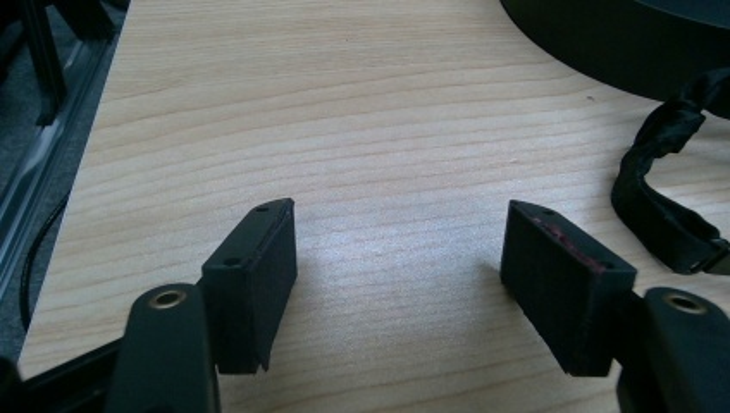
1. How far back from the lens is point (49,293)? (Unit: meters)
approximately 0.103 m
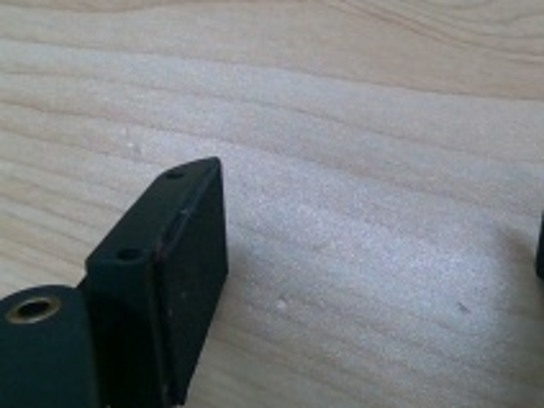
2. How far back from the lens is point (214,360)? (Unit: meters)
approximately 0.102 m
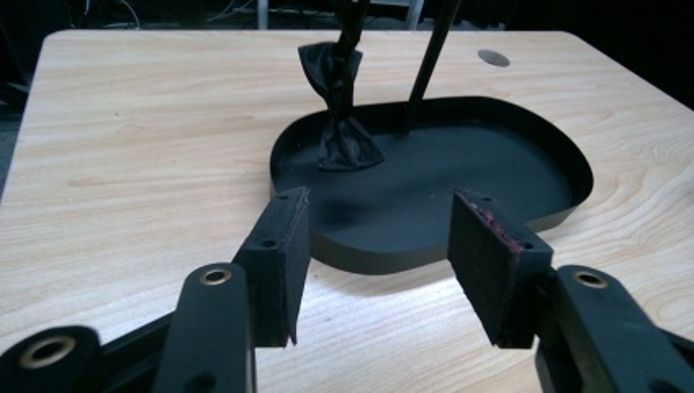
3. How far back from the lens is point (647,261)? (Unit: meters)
approximately 0.302 m
